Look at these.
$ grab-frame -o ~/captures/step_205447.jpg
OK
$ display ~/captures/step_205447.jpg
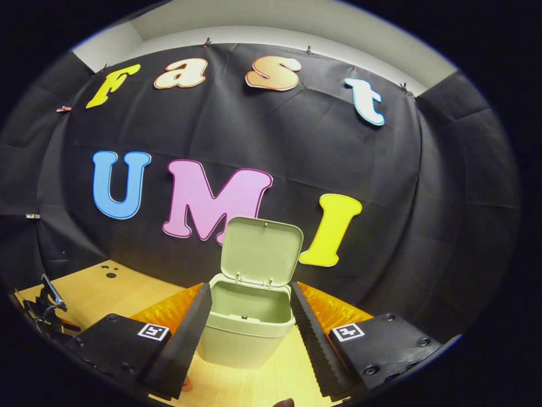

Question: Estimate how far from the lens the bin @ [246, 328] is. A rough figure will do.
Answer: about 10 inches

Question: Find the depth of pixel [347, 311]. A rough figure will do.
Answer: about 4 inches

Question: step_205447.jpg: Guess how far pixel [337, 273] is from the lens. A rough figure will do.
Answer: about 25 inches

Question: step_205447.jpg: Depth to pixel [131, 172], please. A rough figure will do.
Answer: about 20 inches

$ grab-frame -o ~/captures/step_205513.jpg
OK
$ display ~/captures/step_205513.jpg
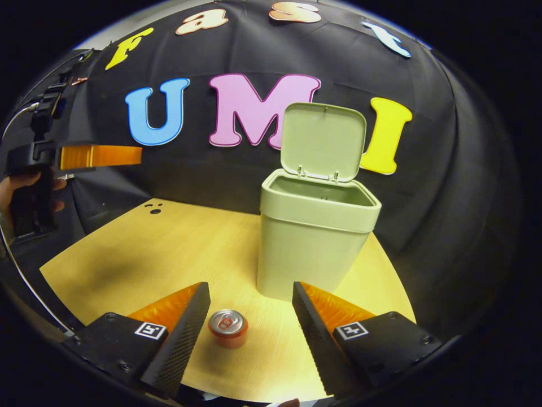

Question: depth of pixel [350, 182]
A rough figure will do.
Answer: about 16 inches

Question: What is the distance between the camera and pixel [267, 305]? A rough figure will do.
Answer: about 13 inches

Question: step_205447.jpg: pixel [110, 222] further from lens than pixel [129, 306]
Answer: yes

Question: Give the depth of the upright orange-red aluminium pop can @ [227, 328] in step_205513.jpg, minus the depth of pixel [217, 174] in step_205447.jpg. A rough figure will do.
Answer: -14 inches

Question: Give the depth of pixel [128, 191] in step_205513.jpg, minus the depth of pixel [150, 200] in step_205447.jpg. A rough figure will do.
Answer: 8 inches

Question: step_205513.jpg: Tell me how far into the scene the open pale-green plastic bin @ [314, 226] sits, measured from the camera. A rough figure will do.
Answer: about 11 inches

